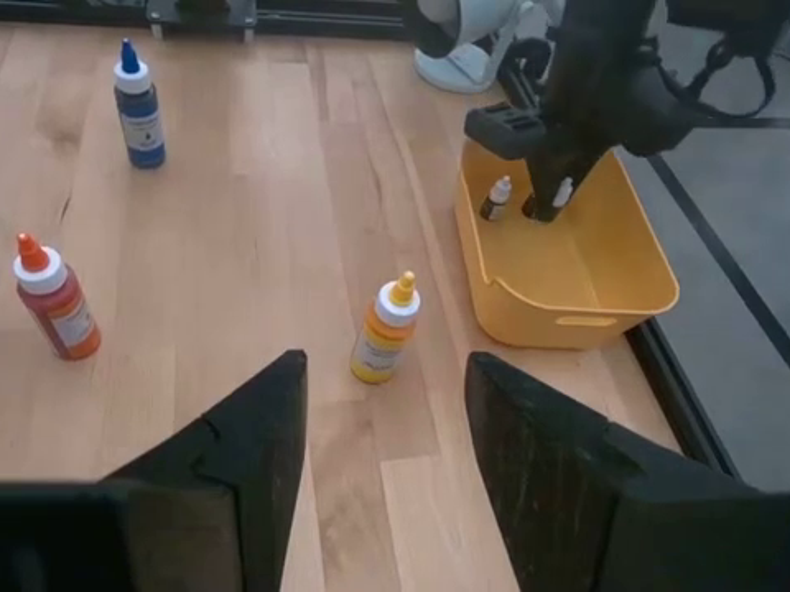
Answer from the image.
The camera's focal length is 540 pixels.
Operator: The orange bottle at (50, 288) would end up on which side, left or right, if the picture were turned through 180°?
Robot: right
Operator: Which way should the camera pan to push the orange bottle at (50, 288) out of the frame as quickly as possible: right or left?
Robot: right
